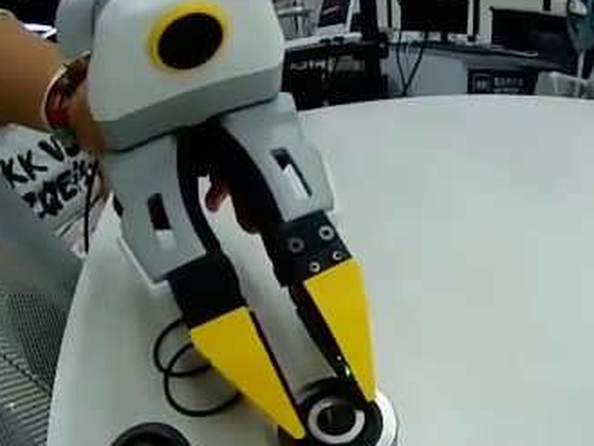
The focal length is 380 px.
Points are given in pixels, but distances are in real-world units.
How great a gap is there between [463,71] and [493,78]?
8.21 inches

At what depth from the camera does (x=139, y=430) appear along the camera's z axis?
12.0 cm

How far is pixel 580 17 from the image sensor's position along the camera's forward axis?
60.15 inches

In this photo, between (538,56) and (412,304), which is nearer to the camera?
(412,304)

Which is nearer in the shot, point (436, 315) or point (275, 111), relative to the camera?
point (275, 111)

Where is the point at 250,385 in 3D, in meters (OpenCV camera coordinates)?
(-0.016, 0.050, 0.112)

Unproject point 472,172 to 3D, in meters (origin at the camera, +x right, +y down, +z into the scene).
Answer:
(0.155, -0.051, 0.321)

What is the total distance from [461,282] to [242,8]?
170mm

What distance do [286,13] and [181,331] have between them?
13.713ft

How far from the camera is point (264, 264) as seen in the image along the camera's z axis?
23.4 centimetres

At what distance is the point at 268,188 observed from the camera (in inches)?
5.41

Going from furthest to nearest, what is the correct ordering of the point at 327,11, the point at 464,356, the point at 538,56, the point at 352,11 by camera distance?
the point at 538,56, the point at 327,11, the point at 352,11, the point at 464,356

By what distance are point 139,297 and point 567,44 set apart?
8.415 ft

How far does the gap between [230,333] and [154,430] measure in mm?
51

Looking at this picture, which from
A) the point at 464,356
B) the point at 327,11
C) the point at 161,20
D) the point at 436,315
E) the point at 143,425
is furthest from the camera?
the point at 327,11

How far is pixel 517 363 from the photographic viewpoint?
5.47 inches

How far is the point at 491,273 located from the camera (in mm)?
196

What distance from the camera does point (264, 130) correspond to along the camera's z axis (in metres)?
0.142

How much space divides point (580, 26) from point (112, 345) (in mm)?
2516

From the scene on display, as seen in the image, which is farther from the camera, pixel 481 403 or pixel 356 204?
pixel 356 204

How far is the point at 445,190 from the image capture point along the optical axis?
0.959ft

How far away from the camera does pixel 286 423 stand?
10.9 centimetres

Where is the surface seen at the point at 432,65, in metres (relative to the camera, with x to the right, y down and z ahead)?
(0.718, -0.928, 1.966)
